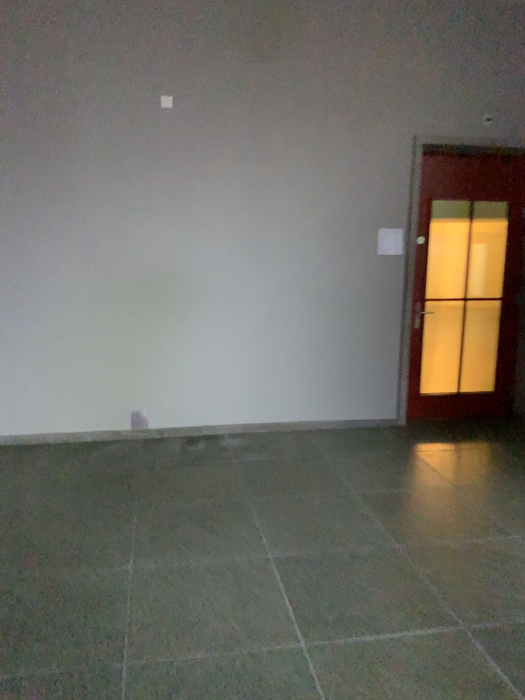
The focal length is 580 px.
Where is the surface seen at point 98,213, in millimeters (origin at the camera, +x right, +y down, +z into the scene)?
(-1238, -980, 4441)

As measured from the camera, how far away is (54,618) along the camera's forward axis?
7.93ft

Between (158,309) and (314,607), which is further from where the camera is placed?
(158,309)

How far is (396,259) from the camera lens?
193 inches

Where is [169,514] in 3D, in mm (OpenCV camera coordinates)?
(-531, 993, 3379)

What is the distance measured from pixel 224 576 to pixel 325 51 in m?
3.87

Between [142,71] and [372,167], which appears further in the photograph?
[372,167]

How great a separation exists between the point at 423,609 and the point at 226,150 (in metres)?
3.47

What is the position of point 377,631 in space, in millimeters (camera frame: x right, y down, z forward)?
(470, 1173, 2369)

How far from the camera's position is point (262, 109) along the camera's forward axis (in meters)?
4.53

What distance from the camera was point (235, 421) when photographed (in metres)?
4.91

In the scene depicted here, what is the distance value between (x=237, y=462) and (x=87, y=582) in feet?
5.55

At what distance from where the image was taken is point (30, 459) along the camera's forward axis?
166 inches

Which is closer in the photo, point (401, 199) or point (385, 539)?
point (385, 539)

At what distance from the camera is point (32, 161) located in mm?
4301

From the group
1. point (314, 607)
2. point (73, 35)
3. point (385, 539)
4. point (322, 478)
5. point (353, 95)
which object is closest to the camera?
point (314, 607)

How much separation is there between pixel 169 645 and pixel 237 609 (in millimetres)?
344

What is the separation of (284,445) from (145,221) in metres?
2.06

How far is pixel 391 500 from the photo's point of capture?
3.59 m

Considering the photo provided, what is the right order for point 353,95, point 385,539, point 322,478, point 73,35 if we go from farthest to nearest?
point 353,95 → point 73,35 → point 322,478 → point 385,539

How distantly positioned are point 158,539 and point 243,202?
2.68 meters

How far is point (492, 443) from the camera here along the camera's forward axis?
4.69 meters

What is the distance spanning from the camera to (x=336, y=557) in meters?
2.92
